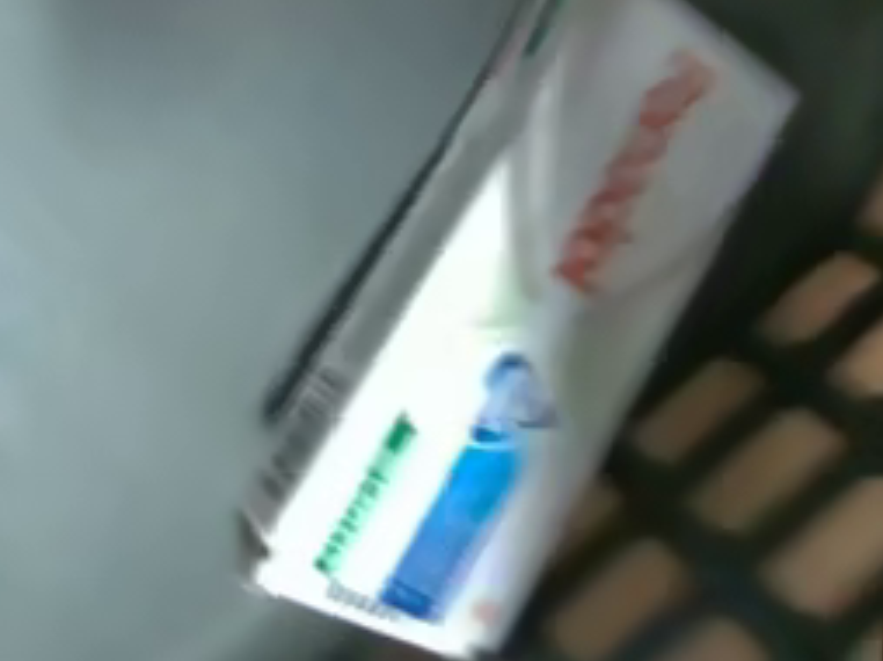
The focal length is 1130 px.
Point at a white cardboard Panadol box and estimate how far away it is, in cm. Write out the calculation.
Location: (484, 353)
Edges: (383, 239), (642, 381)
Span in pixels = sqrt((642 - 383)**2 + (381 - 239)**2) = 295 px
True span ~ 5.5 cm
Distance from the camera = focal length * true span / span in pixels = 1130 * 5.5 / 295 = 21.1 cm
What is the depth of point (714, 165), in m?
0.214
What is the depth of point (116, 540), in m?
0.229
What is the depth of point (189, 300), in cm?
22.1
